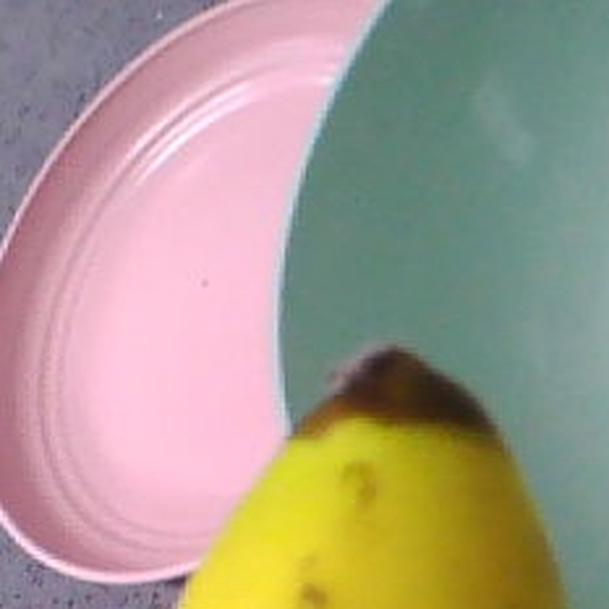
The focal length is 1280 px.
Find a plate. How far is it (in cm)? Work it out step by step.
Position in the image: (121, 375)
Edge pixels: (88, 579), (206, 11)
Size in the image = sqrt((206 - 88)^2 + (579 - 11)^2) = 580 px
True size: about 19.6 cm
Depth = focal length * true size / size in the image = 1280 * 19.6 / 580 = 43.3 cm
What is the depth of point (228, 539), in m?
0.106
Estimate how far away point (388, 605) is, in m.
0.094
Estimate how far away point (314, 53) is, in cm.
41.4
